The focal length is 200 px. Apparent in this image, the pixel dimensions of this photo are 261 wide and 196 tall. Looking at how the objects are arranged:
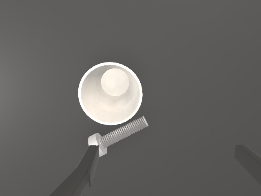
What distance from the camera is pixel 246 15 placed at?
12.18 inches

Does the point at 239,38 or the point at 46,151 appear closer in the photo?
the point at 239,38

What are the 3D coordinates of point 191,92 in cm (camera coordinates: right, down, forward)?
(10.3, -0.9, 33.5)

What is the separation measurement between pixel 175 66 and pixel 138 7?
108 mm

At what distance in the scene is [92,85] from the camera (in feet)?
0.898

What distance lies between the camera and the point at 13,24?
305 millimetres

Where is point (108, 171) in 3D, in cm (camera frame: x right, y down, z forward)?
(-4.1, 13.5, 36.5)

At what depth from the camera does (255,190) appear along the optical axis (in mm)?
381

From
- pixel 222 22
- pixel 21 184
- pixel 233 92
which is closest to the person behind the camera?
pixel 222 22

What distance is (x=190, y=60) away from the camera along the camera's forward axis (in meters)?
0.323

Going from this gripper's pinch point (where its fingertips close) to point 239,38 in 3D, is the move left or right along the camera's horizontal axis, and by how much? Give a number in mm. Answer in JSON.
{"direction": "right", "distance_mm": 150}

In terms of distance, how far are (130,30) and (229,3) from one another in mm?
157

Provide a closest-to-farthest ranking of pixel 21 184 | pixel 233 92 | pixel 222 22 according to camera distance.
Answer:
pixel 222 22, pixel 233 92, pixel 21 184

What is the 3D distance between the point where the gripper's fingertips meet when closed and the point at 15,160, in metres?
0.327

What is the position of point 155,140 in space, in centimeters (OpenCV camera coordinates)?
(4.4, 7.5, 35.3)

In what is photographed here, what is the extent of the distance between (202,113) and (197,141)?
0.174 feet

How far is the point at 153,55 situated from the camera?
320 millimetres

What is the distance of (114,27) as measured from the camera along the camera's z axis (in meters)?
0.309

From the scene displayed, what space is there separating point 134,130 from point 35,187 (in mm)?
222

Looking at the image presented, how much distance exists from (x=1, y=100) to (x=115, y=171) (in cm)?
23.1

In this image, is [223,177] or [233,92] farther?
[223,177]

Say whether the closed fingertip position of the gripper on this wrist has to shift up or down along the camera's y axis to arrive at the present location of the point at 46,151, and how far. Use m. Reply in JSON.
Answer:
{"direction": "down", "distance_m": 0.057}

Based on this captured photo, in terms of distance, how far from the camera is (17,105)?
333mm

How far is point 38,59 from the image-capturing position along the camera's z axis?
31.7cm

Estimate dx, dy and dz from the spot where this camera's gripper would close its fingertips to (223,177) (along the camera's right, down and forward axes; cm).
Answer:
(15.0, 11.3, 23.3)

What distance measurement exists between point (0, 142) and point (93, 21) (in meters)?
0.264
